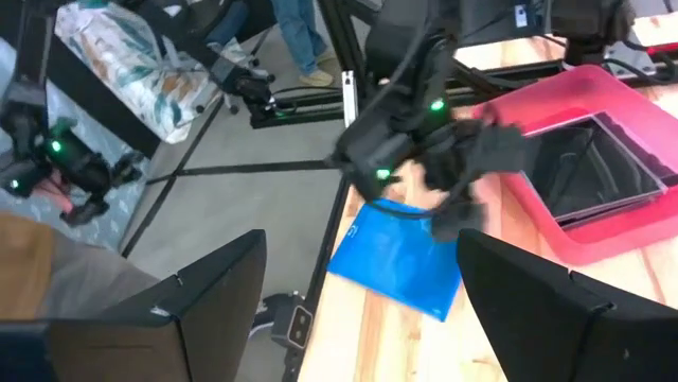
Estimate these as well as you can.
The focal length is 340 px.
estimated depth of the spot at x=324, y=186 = 1.82 m.
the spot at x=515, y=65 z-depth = 0.63 m.
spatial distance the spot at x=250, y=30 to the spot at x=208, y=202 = 1.96 m.
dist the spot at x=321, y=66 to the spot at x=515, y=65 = 2.02 m.
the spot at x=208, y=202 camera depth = 2.06 m.
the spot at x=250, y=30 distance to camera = 3.23 m.
